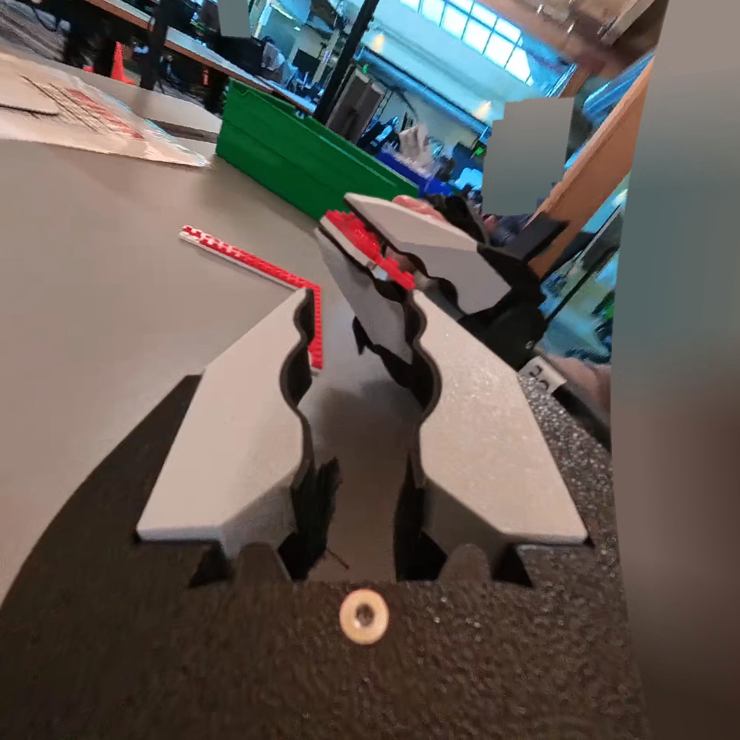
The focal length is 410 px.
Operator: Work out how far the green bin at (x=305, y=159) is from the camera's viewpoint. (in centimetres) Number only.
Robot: 53.8
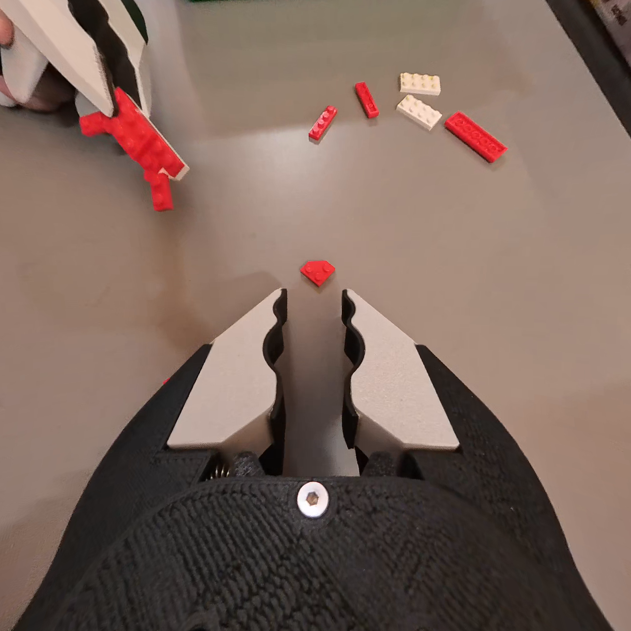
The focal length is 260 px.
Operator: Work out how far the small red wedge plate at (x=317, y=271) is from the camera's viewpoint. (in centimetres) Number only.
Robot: 16.6
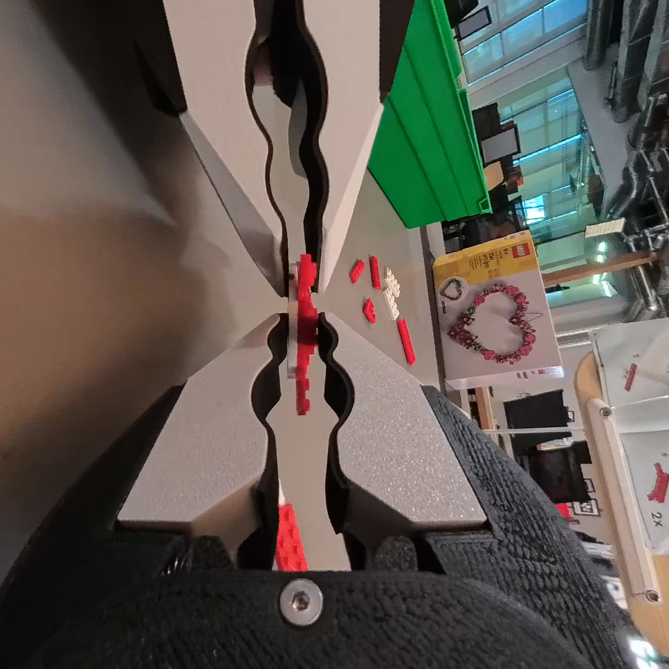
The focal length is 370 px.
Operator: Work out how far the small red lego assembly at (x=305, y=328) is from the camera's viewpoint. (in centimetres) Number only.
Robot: 13.2
